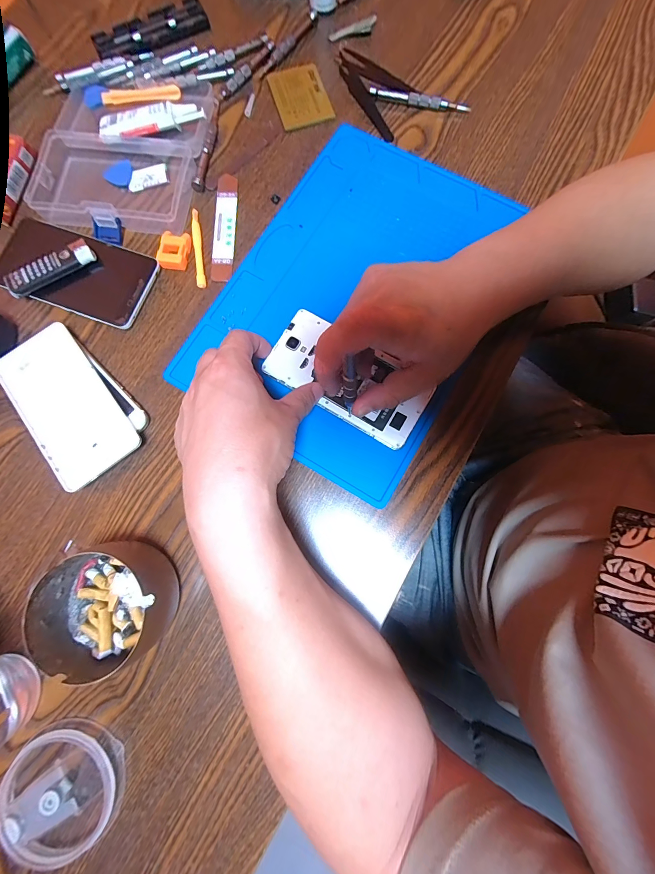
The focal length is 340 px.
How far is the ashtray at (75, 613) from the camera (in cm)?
25.1
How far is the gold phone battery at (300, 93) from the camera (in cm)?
35.7
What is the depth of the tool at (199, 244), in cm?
32.7
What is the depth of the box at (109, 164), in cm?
34.0
